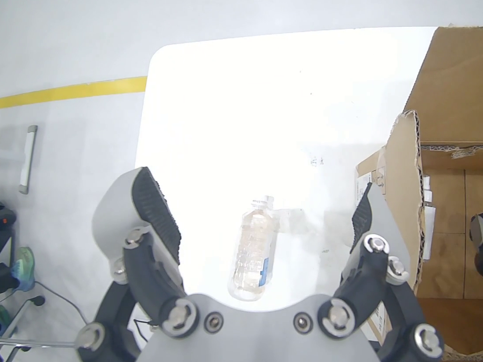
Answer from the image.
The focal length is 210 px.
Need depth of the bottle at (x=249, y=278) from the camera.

The camera sees the bottle at (x=249, y=278) at a depth of 40.3 cm.

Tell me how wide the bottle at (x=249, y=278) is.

The bottle at (x=249, y=278) is approximately 6.4 cm in width.

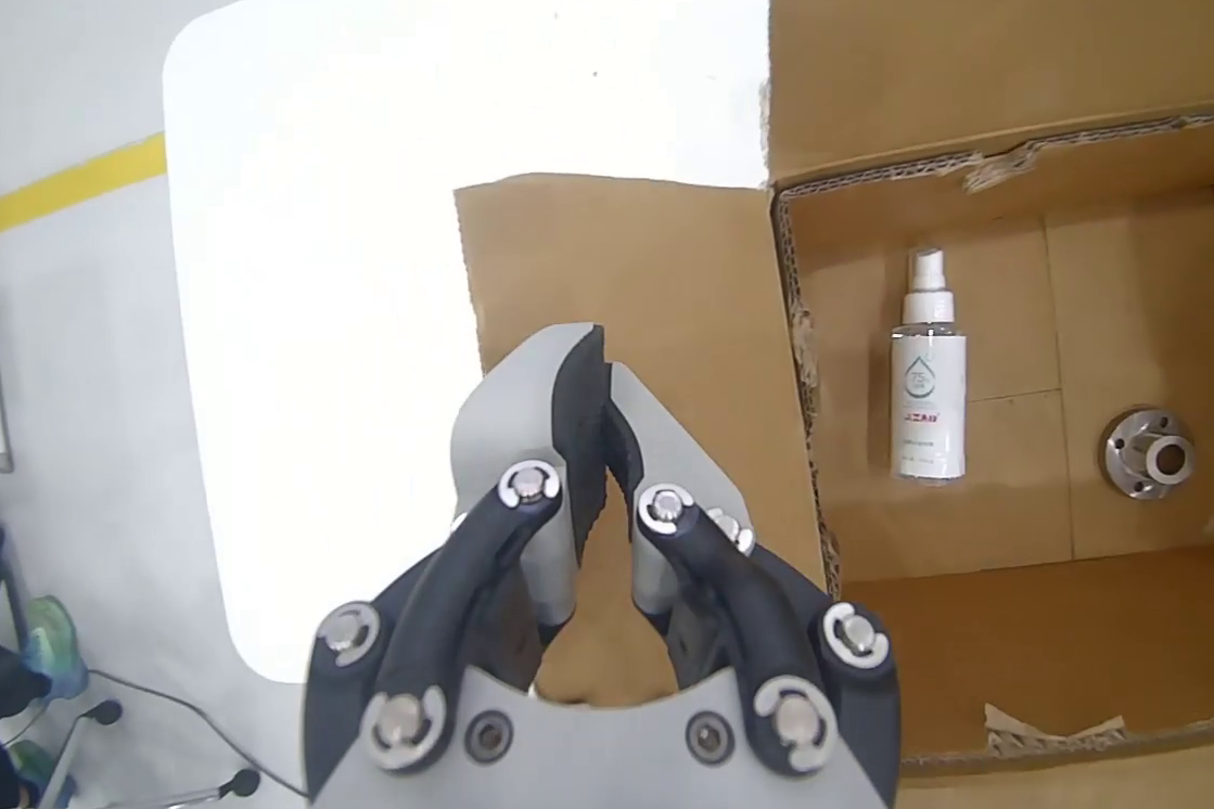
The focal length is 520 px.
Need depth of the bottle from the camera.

The camera sees the bottle at a depth of 29.3 cm.

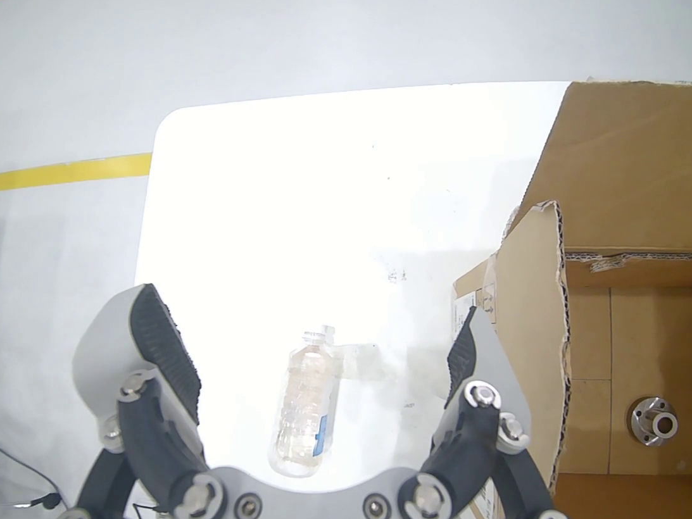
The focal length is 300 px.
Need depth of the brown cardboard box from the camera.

The camera sees the brown cardboard box at a depth of 23.0 cm.

